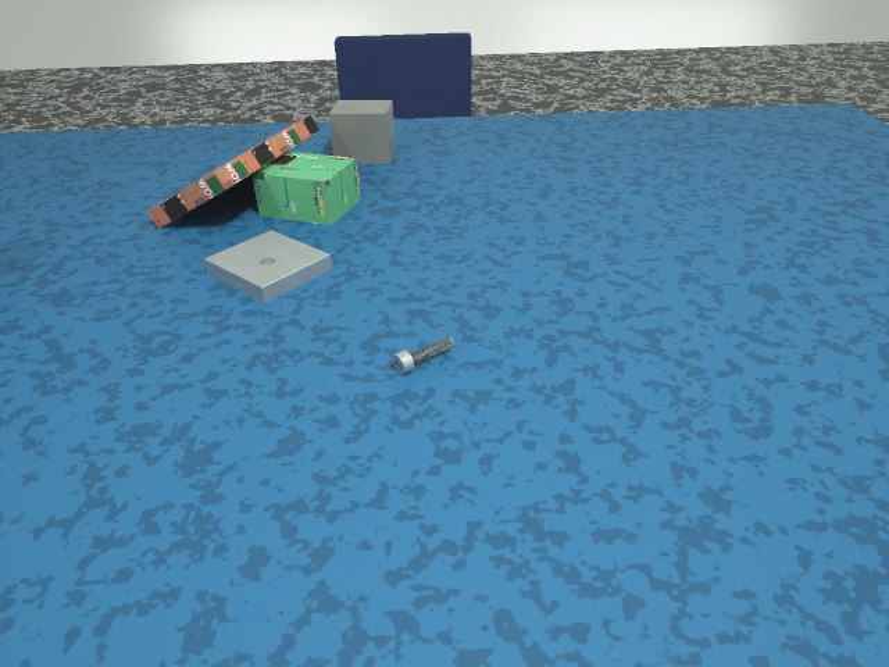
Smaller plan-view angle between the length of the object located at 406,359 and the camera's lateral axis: 36 degrees
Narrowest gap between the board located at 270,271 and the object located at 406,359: 11 cm
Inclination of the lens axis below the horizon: 34 degrees
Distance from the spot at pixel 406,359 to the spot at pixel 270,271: 13 cm
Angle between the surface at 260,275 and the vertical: 89 degrees
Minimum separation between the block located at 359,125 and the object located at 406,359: 30 cm
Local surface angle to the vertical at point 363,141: 0 degrees
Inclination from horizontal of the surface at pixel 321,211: 90 degrees
